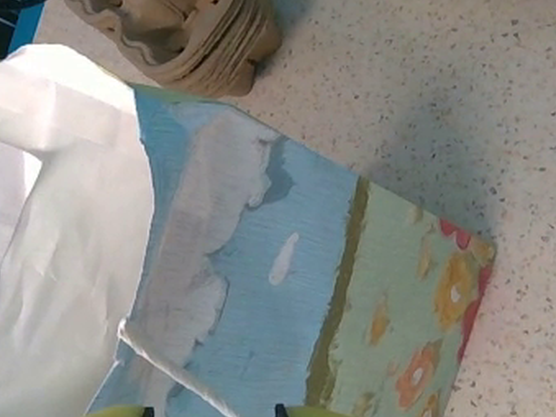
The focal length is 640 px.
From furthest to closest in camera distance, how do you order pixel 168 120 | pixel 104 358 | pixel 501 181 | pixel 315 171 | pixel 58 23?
pixel 58 23 > pixel 501 181 > pixel 104 358 > pixel 315 171 > pixel 168 120

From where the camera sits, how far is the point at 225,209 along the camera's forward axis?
0.217m

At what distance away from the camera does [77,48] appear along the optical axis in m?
0.712

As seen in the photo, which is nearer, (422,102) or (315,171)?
(315,171)

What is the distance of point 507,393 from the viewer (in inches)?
13.99

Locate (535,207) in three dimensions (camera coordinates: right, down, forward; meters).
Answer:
(0.140, -0.001, 0.370)

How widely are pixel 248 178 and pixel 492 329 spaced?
209mm

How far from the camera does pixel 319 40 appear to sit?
0.494 meters

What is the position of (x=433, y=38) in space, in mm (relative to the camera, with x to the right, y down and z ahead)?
(101, -112, 434)

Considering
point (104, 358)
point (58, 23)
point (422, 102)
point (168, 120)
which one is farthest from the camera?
point (58, 23)

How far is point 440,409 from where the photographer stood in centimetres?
36.3

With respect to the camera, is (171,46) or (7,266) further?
(171,46)

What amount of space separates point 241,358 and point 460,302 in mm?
156

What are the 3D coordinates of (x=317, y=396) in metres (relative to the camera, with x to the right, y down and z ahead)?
(0.015, 0.076, 0.265)

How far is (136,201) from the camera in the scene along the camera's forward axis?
0.327m

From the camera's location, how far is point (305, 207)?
0.242 meters

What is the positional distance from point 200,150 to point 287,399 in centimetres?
11.2

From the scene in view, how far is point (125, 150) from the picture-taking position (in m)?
0.310

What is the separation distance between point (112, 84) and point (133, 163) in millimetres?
122

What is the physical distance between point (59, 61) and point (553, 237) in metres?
0.273

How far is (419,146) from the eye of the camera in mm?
422

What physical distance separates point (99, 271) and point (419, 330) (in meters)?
0.162

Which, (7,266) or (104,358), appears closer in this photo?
(7,266)
